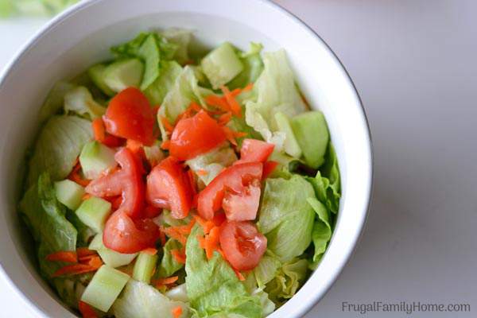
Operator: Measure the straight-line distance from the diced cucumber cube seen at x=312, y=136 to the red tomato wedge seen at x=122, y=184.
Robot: 9 centimeters.
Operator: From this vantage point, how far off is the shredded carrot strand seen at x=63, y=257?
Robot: 41 centimeters.
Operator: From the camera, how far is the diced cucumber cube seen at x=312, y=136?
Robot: 42 centimeters.
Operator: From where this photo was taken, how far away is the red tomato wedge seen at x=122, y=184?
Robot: 42 centimeters.
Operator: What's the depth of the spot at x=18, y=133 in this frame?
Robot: 42 centimeters.
